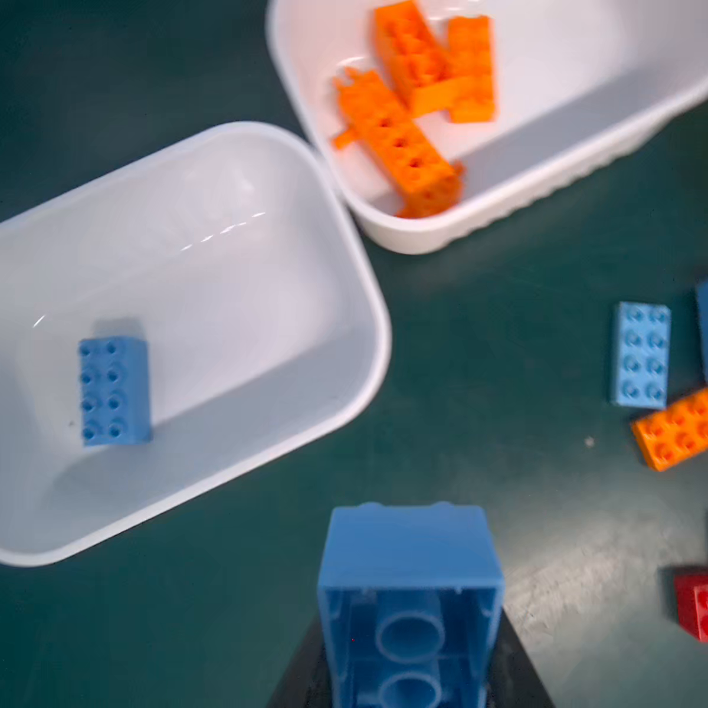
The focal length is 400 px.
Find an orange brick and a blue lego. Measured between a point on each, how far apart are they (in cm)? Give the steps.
Orange brick: pixel (700, 421), depth ≈ 26.1 cm
Blue lego: pixel (413, 581), depth ≈ 6.7 cm
Offset across the image ≈ 19.4 cm
Depth offset = 26.1 − 6.7 = 19.4 cm
Total distance = √(offset across the image² + depth offset²) = √(19.4² + 19.4²) = 27.4 cm
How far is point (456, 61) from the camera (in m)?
0.259
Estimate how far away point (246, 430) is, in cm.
26.0
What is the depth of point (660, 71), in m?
0.258
